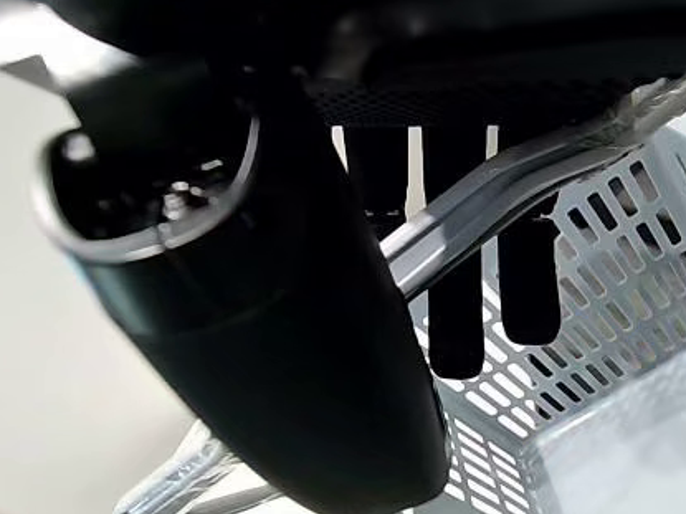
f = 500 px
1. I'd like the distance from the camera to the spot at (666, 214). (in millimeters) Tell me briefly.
303 millimeters.
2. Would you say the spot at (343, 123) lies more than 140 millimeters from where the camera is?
Nope.
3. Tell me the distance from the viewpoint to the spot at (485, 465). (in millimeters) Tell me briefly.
Roughly 357 millimeters from the viewpoint.
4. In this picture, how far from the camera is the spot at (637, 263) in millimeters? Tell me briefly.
About 317 millimeters from the camera.
